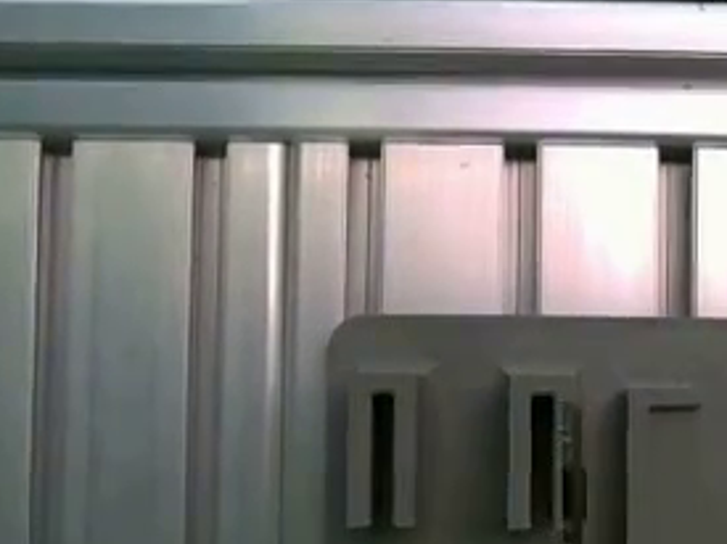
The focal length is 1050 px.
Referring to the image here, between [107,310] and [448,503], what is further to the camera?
[107,310]

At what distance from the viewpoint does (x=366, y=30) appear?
27.3 centimetres

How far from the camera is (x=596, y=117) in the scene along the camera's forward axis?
0.871 feet

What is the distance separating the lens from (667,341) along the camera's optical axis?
9.85 inches

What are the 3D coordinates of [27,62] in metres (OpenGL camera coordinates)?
(-0.085, 0.053, -0.287)

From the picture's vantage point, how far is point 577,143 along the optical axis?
0.266m

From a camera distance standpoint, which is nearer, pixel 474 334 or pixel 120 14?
pixel 474 334

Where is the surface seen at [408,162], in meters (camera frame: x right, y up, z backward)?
(0.012, 0.027, -0.270)

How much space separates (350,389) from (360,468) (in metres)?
0.018

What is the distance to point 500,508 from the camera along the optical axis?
0.251 m

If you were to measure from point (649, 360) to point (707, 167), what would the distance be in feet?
0.173

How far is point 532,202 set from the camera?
0.879ft

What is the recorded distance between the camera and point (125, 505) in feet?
0.879

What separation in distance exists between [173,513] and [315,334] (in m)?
0.057

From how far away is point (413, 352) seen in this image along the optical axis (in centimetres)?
25.7

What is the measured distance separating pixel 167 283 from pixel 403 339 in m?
0.062

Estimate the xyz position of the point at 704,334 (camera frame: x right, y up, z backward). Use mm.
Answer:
(84, -15, -249)

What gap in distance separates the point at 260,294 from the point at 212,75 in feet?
0.198

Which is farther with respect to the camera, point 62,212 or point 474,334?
point 62,212

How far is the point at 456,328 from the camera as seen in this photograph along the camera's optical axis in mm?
257

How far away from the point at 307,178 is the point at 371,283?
3.1cm
